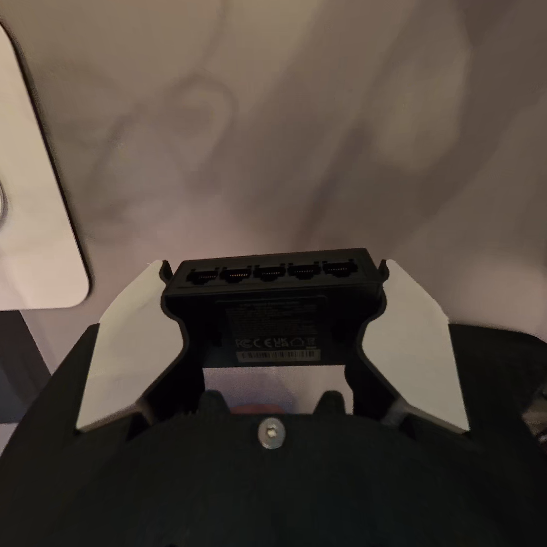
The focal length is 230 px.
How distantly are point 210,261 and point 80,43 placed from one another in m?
0.200

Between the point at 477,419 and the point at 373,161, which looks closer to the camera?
the point at 477,419

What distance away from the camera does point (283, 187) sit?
201 mm

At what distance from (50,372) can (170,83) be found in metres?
0.315

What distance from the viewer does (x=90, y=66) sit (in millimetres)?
167

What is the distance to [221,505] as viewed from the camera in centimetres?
4.0

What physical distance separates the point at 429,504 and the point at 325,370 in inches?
9.63

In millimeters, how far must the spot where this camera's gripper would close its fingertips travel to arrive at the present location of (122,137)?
160

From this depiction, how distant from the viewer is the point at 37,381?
25.8cm

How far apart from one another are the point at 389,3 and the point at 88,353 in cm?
27.1

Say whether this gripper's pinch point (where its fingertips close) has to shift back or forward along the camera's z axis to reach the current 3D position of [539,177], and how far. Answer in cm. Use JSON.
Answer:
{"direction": "forward", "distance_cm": 6.4}

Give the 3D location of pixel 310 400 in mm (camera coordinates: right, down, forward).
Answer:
(46, 157, 285)

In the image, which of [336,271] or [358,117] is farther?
[358,117]

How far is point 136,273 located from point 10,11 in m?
0.194

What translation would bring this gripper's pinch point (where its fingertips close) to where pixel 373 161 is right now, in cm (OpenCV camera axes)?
(8.6, -8.5, 5.4)

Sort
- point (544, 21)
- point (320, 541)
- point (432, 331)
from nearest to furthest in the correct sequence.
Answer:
point (320, 541) → point (432, 331) → point (544, 21)

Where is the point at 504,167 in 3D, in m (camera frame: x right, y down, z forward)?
(0.204, -0.094, 0.203)

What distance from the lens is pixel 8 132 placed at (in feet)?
0.573

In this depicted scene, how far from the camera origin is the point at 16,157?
0.180 m

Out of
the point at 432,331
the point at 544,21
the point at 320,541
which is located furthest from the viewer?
the point at 544,21

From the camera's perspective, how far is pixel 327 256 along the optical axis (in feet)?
0.316

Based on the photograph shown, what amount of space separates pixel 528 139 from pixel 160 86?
30.5 cm

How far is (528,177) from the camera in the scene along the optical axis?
20.6 cm

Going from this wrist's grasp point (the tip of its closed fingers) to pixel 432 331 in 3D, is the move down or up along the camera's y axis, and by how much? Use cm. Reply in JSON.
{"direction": "down", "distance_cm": 3.0}

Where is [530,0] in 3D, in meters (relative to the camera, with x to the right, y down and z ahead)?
(0.184, -0.196, 0.165)

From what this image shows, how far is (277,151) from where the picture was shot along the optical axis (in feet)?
0.627

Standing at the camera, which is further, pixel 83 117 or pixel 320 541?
pixel 83 117
